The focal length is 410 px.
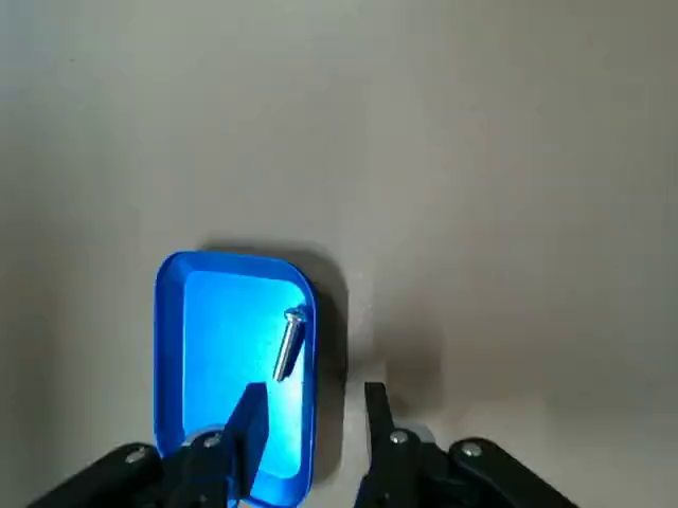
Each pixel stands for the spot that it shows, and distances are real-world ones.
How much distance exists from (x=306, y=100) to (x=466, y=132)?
0.069 meters

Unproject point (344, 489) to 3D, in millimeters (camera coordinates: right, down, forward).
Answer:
(2, 99, 173)

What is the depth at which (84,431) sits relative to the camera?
0.251m

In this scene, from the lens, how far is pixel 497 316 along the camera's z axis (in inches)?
5.65

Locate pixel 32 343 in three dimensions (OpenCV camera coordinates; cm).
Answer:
(-20.5, 5.8, 27.0)

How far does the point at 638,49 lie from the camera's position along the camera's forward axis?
0.122m

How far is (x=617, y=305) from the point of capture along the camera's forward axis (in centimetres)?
12.8

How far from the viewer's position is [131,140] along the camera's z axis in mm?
220

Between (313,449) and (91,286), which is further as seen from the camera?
(91,286)

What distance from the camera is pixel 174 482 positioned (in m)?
0.088

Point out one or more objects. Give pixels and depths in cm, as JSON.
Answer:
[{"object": "long screw", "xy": [289, 343], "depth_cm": 16.9}]

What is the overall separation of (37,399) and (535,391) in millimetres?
303

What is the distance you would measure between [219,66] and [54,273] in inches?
6.76

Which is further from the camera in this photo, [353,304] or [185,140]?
[185,140]

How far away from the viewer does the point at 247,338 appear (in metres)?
0.184

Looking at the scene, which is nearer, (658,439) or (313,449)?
(658,439)

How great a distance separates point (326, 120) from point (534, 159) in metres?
0.081

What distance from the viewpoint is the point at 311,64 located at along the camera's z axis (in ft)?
0.560
